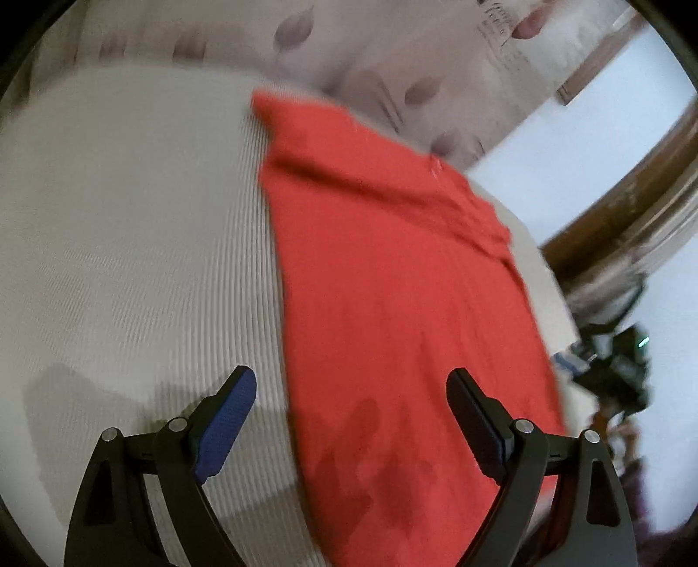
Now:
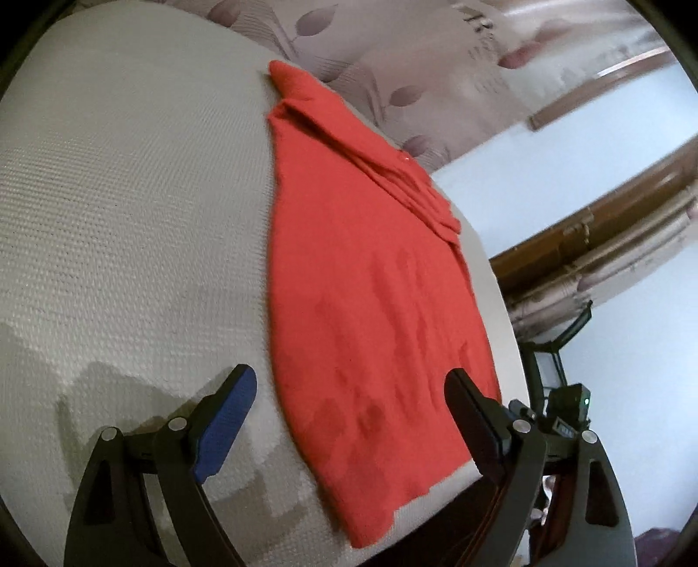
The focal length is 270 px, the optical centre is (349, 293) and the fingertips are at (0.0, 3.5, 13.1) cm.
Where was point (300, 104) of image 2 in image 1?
[296, 145]
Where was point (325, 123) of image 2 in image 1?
[333, 161]
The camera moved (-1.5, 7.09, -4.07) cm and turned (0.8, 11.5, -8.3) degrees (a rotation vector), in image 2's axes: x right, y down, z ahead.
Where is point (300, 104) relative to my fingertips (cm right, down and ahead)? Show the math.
Match in image 1: (296, 145)
Lens distortion: too large to triangulate
Estimated depth: about 23.0 cm
Right of the camera: about -5.2 cm
Down from the camera: about -20.1 cm
From the fingertips = (right, down, depth) - fingertips = (-5.2, -20.1, 23.0) - (0.0, 3.5, 13.1) = (-5.2, -23.6, 9.9) cm
Is that point where the fingertips would close? no
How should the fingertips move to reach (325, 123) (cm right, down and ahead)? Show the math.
Match in image 1: (333, 161)
Lens distortion: too large to triangulate
Estimated depth: about 25.6 cm
Right of the camera: about -2.7 cm
Down from the camera: about -19.0 cm
From the fingertips = (right, down, depth) - fingertips = (-2.7, -19.0, 25.6) - (0.0, 3.5, 13.1) = (-2.7, -22.5, 12.5) cm
Is that point where the fingertips would close? no
